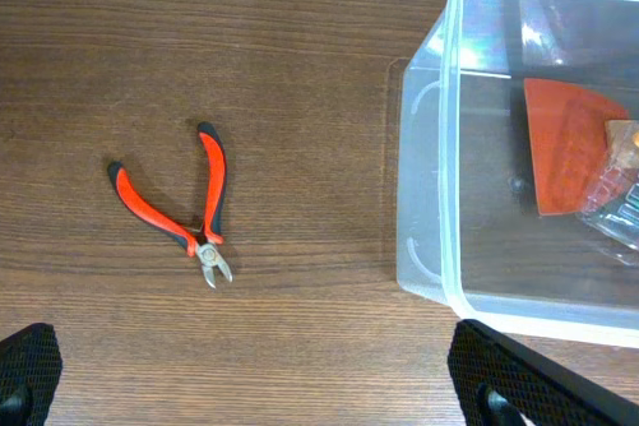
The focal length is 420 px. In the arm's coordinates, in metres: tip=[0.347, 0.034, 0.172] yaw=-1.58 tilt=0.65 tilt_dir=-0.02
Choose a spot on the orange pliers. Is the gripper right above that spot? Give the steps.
Orange pliers: pixel (203, 249)
Where the gripper would land: (252, 301)
Error right in the picture ≈ -0.032 m
Error up in the picture ≈ 0.034 m
Picture right, in the arm's axes = (cos(yaw), sin(yaw)) = (cos(-1.58), sin(-1.58)) = (-0.009, -1.000)
Picture up, in the arm's axes = (-sin(yaw), cos(yaw)) = (1.000, -0.009)
Move = error right × picture right + error up × picture up = -0.032 × (-0.009, -1.000) + 0.034 × (1.000, -0.009) = (0.034, 0.032) m
Goal = tip + move = (0.347, 0.034) + (0.034, 0.032) = (0.381, 0.066) m
Distance to move = √(0.034² + 0.032²) = 0.047 m
Lined up (within 0.02 m)? 0.047 ≥ 0.02, so no
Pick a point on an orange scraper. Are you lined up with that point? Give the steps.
Orange scraper: pixel (572, 111)
Where the gripper would land: (252, 301)
Error right in the picture ≈ 0.231 m
Error up in the picture ≈ 0.137 m
Picture right, in the arm's axes = (cos(yaw), sin(yaw)) = (cos(-1.58), sin(-1.58)) = (-0.009, -1.000)
Picture up, in the arm's axes = (-sin(yaw), cos(yaw)) = (1.000, -0.009)
Move = error right × picture right + error up × picture up = 0.231 × (-0.009, -1.000) + 0.137 × (1.000, -0.009) = (0.135, -0.232) m
Goal = tip + move = (0.347, 0.034) + (0.135, -0.232) = (0.482, -0.198) m
Distance to move = √(0.135² + (-0.232)²) = 0.268 m
Lined up (within 0.02 m)? 0.268 ≥ 0.02, so no
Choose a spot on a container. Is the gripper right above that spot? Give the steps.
Container: pixel (529, 273)
Where the gripper would land: (252, 301)
Error right in the picture ≈ 0.190 m
Error up in the picture ≈ 0.021 m
Picture right, in the arm's axes = (cos(yaw), sin(yaw)) = (cos(-1.58), sin(-1.58)) = (-0.009, -1.000)
Picture up, in the arm's axes = (-sin(yaw), cos(yaw)) = (1.000, -0.009)
Move = error right × picture right + error up × picture up = 0.190 × (-0.009, -1.000) + 0.021 × (1.000, -0.009) = (0.019, -0.190) m
Goal = tip + move = (0.347, 0.034) + (0.019, -0.190) = (0.366, -0.156) m
Distance to move = √(0.019² + (-0.190)²) = 0.191 m
Lined up (within 0.02 m)? 0.191 ≥ 0.02, so no
